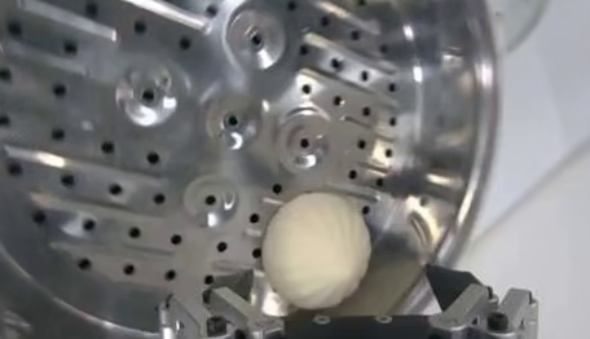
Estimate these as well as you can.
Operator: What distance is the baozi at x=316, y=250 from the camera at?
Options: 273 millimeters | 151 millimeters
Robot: 273 millimeters
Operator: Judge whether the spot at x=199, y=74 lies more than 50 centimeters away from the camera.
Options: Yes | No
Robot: No
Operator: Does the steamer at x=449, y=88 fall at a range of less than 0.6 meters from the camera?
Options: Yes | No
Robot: Yes
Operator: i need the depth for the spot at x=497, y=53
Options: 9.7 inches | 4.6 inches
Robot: 9.7 inches
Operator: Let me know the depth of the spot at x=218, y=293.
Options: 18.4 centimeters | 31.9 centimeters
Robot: 18.4 centimeters
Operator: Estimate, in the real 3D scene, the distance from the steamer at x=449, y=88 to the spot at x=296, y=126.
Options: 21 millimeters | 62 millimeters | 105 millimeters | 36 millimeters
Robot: 105 millimeters
